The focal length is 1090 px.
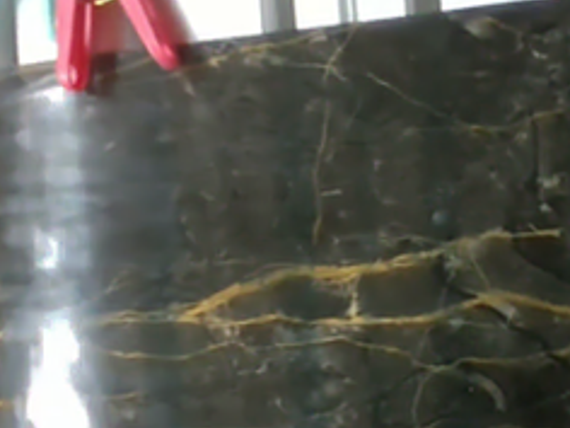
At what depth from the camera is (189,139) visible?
30.3 centimetres

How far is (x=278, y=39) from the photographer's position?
0.30 metres

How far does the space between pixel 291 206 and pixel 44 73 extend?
0.08m

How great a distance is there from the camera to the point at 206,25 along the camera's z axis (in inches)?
11.95

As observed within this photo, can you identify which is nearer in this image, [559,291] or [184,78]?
[559,291]

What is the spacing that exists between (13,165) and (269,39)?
0.08m

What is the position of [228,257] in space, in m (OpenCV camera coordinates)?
(-0.015, 0.012, 0.299)

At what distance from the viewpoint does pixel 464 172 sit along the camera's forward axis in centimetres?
28.2

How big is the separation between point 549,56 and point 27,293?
0.16 meters

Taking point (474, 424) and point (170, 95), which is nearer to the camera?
point (474, 424)

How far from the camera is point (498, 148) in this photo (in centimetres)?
28.0

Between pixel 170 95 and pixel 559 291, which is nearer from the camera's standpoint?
pixel 559 291

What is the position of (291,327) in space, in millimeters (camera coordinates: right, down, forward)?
(2, 30, 294)

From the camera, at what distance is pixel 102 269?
0.31 metres

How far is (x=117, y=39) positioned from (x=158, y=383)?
3.71 inches

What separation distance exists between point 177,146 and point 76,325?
57 millimetres

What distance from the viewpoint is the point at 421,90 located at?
0.29 m

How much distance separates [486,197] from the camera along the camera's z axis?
281 mm

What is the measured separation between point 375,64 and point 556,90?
4.9 cm

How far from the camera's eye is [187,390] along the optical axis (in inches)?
11.86

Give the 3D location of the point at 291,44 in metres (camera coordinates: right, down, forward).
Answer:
(0.002, -0.045, 0.296)
